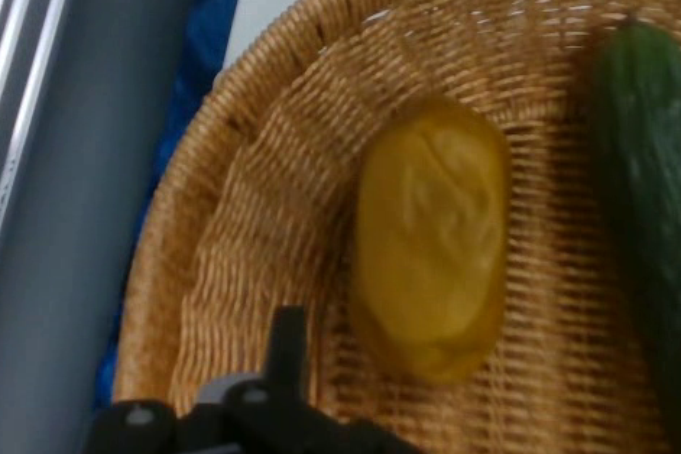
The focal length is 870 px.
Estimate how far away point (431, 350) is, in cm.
25.6
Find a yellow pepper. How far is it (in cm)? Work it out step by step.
Position in the image: (434, 182)
Edges: (420, 379), (442, 100)
Size in pixels = √((442 − 420)² + (379 − 100)²) = 280 px
True size ≈ 8.9 cm
Depth = focal length × true size / size in pixels = 870 × 8.9 / 280 = 27.7 cm
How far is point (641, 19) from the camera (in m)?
0.296
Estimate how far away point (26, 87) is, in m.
0.498
